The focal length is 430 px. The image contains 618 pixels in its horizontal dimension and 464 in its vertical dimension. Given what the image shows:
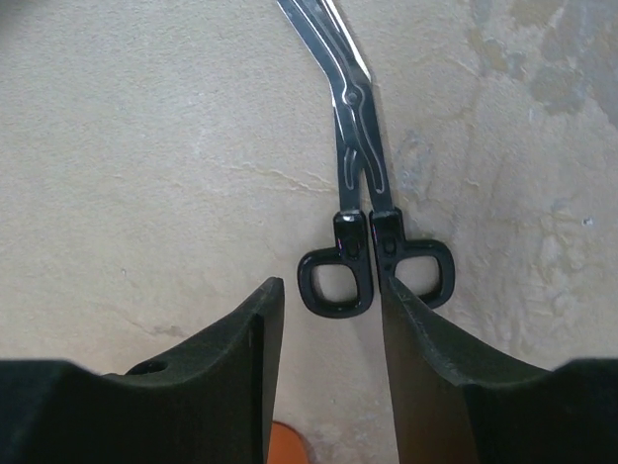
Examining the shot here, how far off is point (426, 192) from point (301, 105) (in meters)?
0.06

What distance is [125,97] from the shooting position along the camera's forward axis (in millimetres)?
161

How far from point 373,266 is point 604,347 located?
0.362ft

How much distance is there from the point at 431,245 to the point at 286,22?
0.314 ft

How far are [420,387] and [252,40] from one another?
12.2cm

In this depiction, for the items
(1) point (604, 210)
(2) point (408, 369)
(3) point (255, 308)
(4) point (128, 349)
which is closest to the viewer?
(2) point (408, 369)

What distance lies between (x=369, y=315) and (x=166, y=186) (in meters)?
0.10

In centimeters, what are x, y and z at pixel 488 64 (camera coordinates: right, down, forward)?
(6.0, -5.5, 13.9)

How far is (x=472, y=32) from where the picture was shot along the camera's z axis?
5.35 inches

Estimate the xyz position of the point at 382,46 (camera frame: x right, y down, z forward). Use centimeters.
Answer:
(2.4, -6.1, 14.2)

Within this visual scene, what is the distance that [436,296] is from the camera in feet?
0.57

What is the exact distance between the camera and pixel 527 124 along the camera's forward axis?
0.476 ft

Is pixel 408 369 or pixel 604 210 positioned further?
pixel 604 210

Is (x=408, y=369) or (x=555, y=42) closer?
(x=408, y=369)

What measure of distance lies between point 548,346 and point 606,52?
0.394ft

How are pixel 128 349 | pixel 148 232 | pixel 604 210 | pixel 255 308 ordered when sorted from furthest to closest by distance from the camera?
pixel 128 349 > pixel 148 232 > pixel 604 210 > pixel 255 308

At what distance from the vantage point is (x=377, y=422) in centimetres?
21.4

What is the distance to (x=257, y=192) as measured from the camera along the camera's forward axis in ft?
0.56

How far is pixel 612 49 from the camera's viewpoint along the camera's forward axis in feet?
0.43

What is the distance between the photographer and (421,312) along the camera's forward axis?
104mm

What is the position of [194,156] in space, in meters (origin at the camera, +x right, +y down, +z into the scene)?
(-0.043, -0.029, 0.167)

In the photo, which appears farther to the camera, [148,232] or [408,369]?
[148,232]

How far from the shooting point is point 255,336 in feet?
0.32
